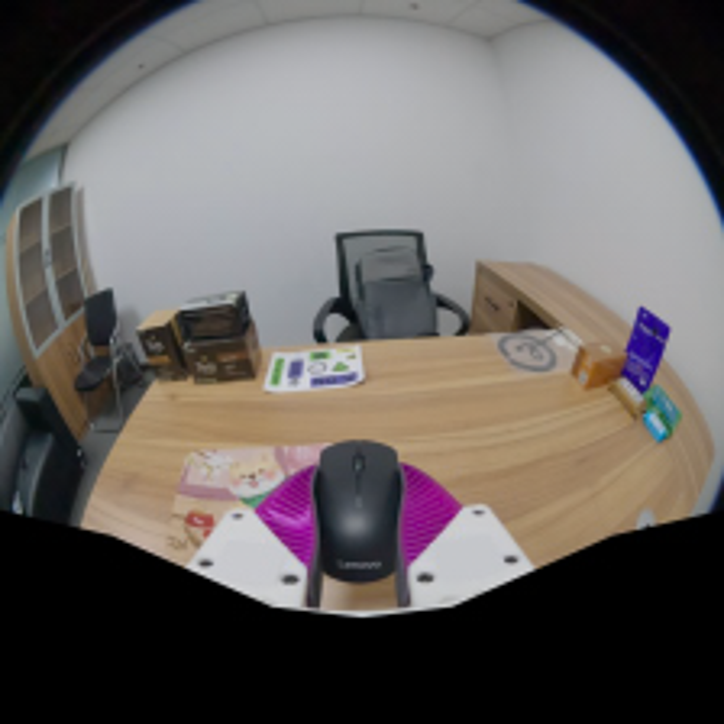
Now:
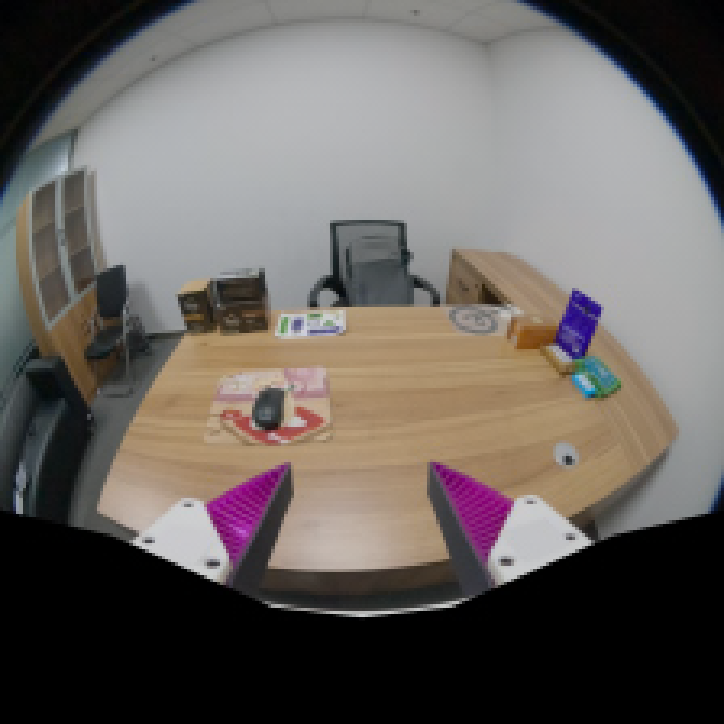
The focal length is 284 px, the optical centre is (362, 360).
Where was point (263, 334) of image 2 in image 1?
[249, 385]
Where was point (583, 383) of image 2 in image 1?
[655, 423]
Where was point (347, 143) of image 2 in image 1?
[350, 146]
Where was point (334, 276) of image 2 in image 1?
[343, 298]
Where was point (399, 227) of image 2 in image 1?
[416, 238]
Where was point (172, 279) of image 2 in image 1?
[164, 305]
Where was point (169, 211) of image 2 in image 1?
[158, 230]
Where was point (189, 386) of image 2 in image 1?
[149, 462]
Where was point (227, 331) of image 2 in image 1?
[202, 379]
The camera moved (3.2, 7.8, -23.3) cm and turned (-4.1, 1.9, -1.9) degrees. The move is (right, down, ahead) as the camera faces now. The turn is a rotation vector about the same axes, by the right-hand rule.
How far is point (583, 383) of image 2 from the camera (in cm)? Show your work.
Match in image 1: (655, 423)
Lens distortion: too large to triangulate
Depth ≈ 57.8 cm
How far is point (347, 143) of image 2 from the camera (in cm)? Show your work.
Match in image 1: (350, 146)
Lens distortion: too large to triangulate
Depth ≈ 139.5 cm
